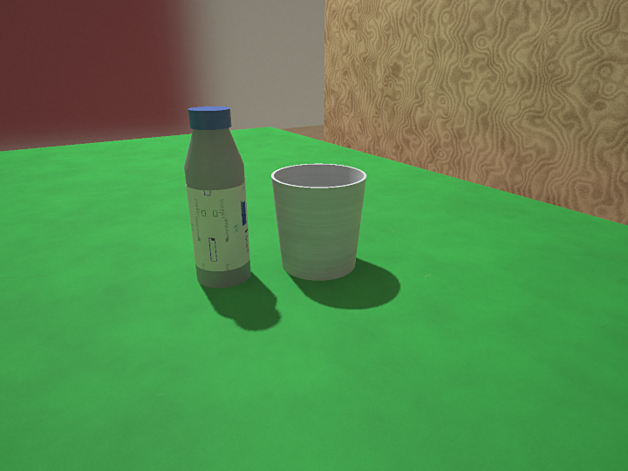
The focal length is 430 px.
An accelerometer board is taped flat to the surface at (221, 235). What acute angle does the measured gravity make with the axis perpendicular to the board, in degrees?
90

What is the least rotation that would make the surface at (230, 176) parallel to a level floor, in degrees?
90

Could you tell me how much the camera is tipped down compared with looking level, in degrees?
23

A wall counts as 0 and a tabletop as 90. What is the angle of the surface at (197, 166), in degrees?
19

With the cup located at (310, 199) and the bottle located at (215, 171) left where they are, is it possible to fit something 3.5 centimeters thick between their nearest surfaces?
No.

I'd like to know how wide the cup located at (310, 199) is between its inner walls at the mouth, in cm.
7.4

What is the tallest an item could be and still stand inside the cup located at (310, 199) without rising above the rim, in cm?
7.2

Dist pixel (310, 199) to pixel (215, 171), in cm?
7.1

